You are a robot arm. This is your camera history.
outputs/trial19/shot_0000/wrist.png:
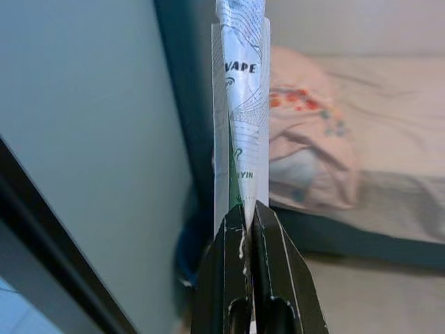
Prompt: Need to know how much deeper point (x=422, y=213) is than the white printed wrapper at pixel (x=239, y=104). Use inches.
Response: 25.2 inches

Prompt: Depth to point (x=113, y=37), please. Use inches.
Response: 18.1 inches

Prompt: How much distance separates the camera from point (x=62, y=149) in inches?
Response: 14.9 inches

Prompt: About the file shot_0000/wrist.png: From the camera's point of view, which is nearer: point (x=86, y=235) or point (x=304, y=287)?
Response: point (x=304, y=287)

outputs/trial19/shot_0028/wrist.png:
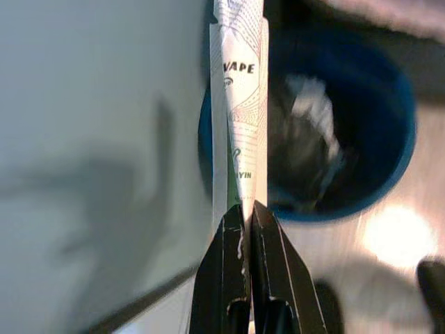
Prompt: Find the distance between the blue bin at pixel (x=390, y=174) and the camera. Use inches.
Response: 14.8 inches

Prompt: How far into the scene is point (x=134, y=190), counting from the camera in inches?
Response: 11.1 inches

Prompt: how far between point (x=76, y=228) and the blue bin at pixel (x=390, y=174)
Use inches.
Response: 14.5 inches

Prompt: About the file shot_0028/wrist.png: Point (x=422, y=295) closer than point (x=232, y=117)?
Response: no

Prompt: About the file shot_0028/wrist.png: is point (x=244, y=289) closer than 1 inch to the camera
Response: no

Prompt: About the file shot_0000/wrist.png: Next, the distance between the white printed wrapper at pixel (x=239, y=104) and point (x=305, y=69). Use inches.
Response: 35.0 inches

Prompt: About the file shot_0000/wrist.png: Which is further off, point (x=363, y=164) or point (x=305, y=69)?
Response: point (x=305, y=69)

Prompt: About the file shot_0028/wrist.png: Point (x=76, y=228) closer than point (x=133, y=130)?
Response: yes

